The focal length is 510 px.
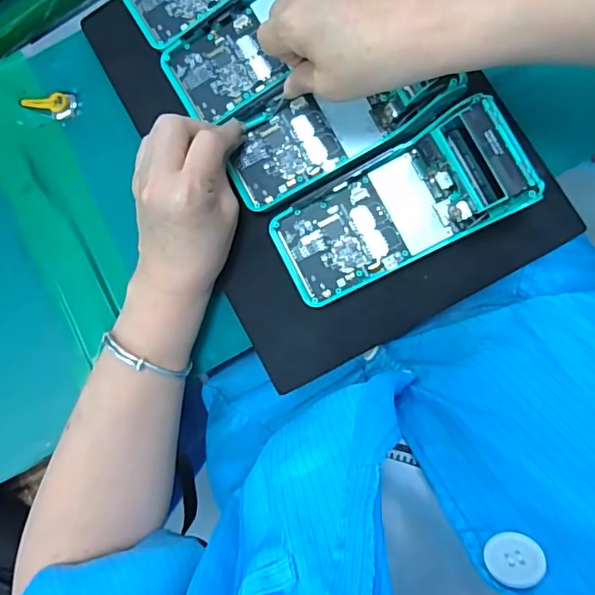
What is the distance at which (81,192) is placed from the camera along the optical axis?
414 millimetres

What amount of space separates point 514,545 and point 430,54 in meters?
0.229

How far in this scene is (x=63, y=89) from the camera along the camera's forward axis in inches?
16.20

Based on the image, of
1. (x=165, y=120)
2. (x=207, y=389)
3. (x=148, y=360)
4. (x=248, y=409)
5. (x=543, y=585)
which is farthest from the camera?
(x=207, y=389)

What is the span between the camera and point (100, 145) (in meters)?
0.414

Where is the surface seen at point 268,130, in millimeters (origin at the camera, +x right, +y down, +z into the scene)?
(-22, -128, 372)

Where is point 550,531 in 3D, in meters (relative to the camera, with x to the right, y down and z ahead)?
(0.094, 0.085, 0.204)

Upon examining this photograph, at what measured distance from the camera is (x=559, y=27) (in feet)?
0.793

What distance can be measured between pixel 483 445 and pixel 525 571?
5.8 cm

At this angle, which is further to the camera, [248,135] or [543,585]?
[248,135]

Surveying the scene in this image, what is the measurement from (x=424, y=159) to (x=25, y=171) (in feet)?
1.059

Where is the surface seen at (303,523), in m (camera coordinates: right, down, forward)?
(0.003, 0.102, 0.250)

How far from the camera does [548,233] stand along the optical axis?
1.204 feet

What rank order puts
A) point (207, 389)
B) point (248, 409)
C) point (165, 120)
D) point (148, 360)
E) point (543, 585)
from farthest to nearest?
point (207, 389), point (248, 409), point (148, 360), point (165, 120), point (543, 585)

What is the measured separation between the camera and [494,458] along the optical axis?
0.767 ft

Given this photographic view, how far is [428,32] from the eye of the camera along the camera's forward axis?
10.05 inches

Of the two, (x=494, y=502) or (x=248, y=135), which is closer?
(x=494, y=502)

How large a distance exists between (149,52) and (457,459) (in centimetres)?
35.1

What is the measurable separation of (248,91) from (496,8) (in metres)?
0.192

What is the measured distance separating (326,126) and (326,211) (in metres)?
0.064

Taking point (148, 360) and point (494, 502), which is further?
point (148, 360)

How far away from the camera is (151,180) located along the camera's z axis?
1.032ft

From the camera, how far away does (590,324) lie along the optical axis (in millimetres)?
248
